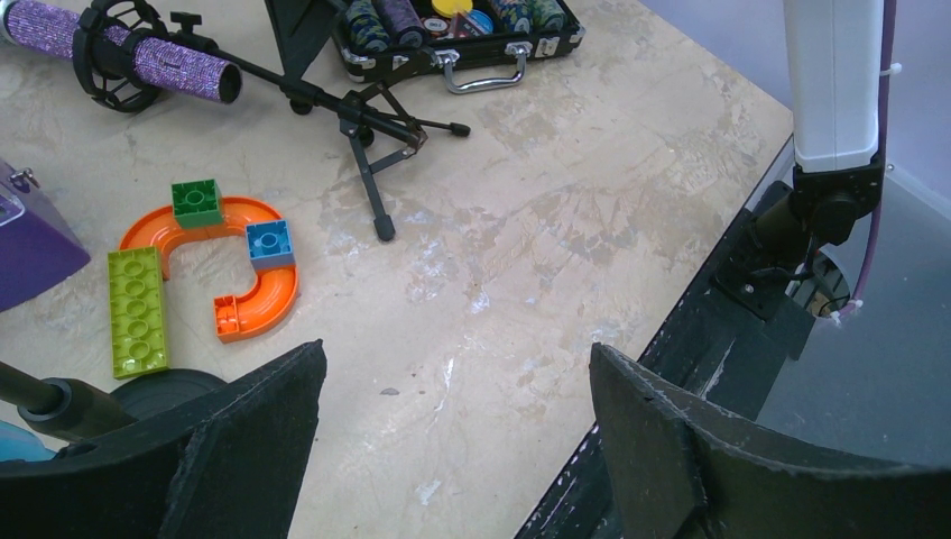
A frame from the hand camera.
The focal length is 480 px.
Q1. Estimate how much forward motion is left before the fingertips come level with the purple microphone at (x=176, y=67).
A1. 31.1 cm.

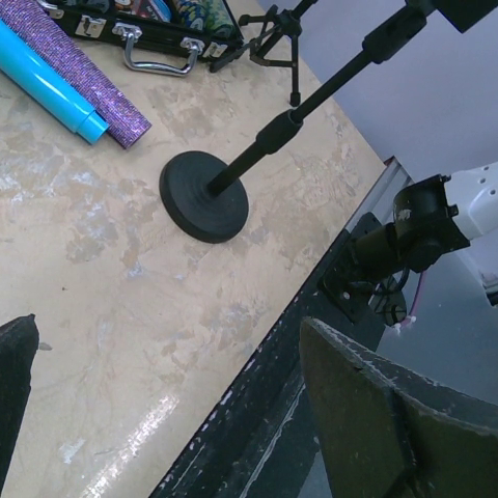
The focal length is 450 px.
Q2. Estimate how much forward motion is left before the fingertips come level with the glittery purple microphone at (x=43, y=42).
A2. 35.0 cm.

